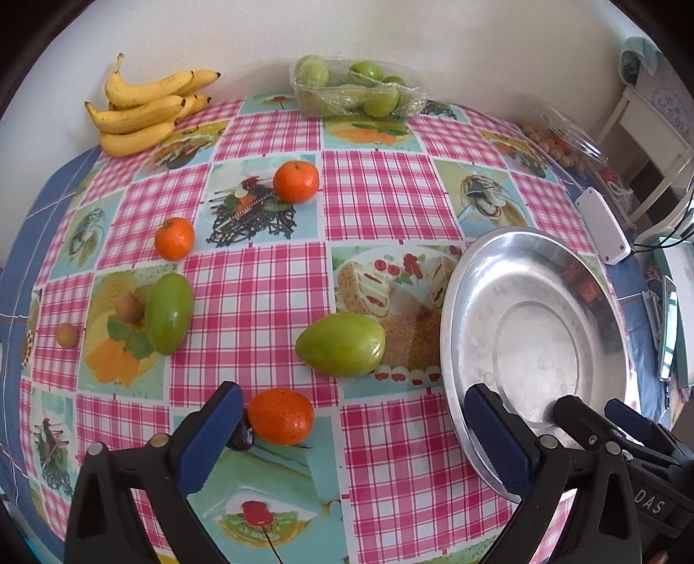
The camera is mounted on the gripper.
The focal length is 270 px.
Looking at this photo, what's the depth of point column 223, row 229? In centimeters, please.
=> around 20.8 centimeters
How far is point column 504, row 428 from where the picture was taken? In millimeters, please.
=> around 73 millimeters
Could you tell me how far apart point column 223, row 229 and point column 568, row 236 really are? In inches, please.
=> around 15.8 inches
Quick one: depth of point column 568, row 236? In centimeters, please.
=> around 25.5 centimeters
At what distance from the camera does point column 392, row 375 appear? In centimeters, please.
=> around 17.4 centimeters
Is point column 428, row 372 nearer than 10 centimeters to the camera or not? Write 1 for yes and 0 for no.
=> 0
